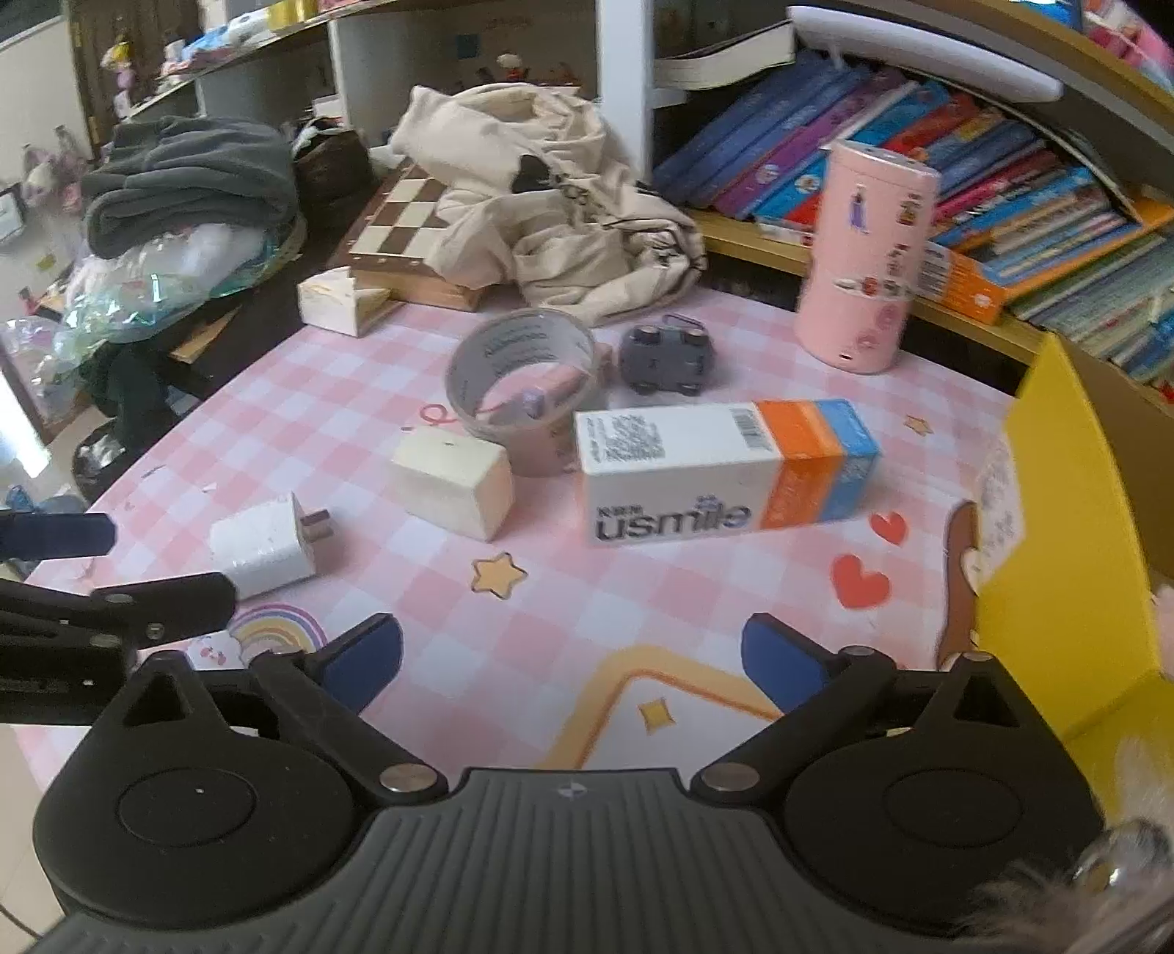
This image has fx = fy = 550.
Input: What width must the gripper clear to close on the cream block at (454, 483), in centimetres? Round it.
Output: The cream block at (454, 483): about 6 centimetres.
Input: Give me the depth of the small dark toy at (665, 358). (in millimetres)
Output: Roughly 328 millimetres.
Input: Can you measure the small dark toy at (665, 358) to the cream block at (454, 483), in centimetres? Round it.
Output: Roughly 16 centimetres.
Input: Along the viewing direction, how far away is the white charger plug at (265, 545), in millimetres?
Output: Close to 233 millimetres.
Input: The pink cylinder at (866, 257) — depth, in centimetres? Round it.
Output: The camera is 30 centimetres from the pink cylinder at (866, 257).
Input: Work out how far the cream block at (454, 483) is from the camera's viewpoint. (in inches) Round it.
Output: 10 inches or so.
